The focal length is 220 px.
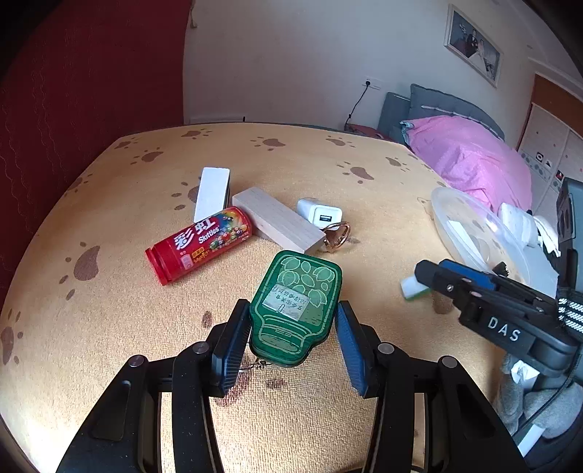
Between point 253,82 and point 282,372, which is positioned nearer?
point 282,372

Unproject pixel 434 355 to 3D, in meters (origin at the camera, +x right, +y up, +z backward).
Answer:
(0.119, -0.091, -0.144)

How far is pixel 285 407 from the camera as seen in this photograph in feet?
0.369

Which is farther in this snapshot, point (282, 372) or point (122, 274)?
point (122, 274)

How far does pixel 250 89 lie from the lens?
4.104 ft

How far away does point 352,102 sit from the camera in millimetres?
1434

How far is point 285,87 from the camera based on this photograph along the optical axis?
1286 mm

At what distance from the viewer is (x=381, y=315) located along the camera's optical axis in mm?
168

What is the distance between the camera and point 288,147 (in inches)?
14.39

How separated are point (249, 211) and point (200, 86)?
154.1 centimetres

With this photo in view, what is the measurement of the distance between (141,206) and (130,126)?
1.688 feet

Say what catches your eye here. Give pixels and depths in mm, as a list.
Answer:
- yellow paw-print cloth (327, 164): 341 mm
- green tin (295, 306): 111 mm

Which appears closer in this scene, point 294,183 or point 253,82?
point 294,183

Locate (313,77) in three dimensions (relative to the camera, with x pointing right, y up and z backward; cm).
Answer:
(15.6, 121.2, -126.0)

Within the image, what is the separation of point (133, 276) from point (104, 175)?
24.1 cm

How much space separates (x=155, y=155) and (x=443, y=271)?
420 mm

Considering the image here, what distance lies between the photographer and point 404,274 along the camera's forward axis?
202 millimetres

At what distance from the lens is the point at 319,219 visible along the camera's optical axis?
0.195 metres
